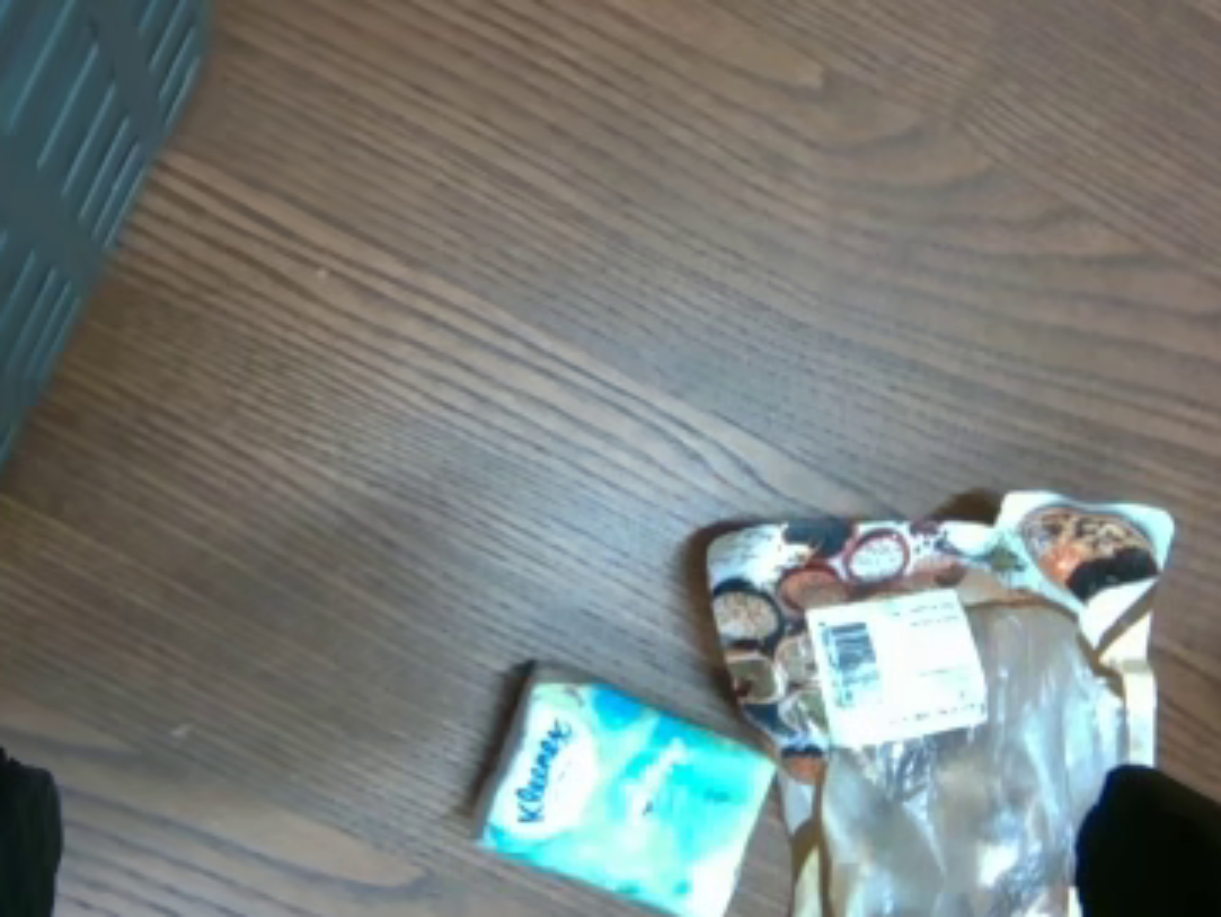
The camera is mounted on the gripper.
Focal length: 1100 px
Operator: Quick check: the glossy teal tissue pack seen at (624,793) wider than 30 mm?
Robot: yep
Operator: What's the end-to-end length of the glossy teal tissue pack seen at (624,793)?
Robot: approx. 7.5 cm
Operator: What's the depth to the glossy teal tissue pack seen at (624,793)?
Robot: approx. 30.9 cm
